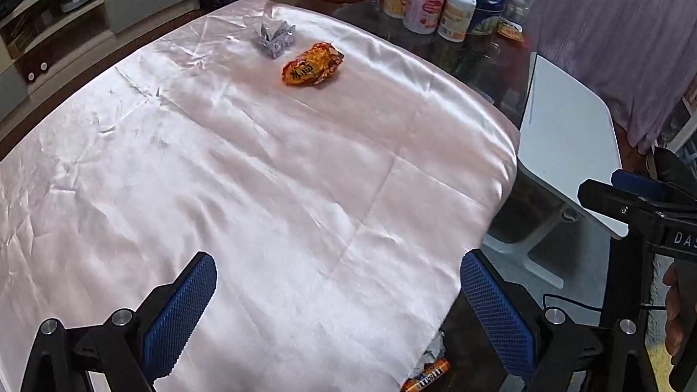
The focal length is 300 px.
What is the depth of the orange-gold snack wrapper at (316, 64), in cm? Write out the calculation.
Physical size ≈ 6.8 cm
Edges: (287, 84), (337, 50)
Size in pixels = sqrt((337 - 287)^2 + (84 - 50)^2) = 60 px
Depth = focal length * physical size / size in pixels = 300 * 6.8 / 60 = 34.0 cm
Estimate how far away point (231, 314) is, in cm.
18.6
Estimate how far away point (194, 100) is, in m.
0.31
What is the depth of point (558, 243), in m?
0.66
